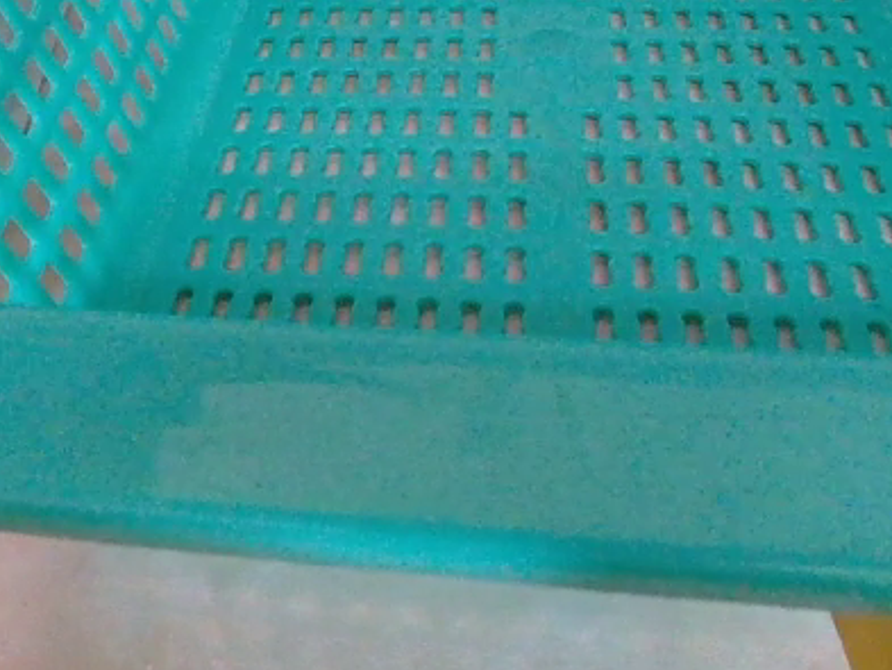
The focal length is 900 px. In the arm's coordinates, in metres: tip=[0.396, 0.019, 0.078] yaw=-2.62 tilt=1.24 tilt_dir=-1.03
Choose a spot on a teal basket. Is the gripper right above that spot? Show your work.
Teal basket: pixel (484, 116)
Going straight down, the gripper lands at: (383, 535)
Gap right in the picture ≈ 0.023 m
Gap up in the picture ≈ 0.140 m
Picture right, in the arm's axes = (cos(yaw), sin(yaw)) = (cos(-2.62), sin(-2.62)) = (-0.867, -0.498)
Picture up, in the arm's axes = (-sin(yaw), cos(yaw)) = (0.498, -0.867)
Move = gap right × picture right + gap up × picture up = 0.023 × (-0.867, -0.498) + 0.140 × (0.498, -0.867) = (0.050, -0.133) m
Target = tip + move = (0.396, 0.019) + (0.050, -0.133) = (0.446, -0.114) m
Distance to move = √(0.050² + (-0.133)²) = 0.142 m
Lined up (within 0.02 m)? 0.142 ≥ 0.02, so no
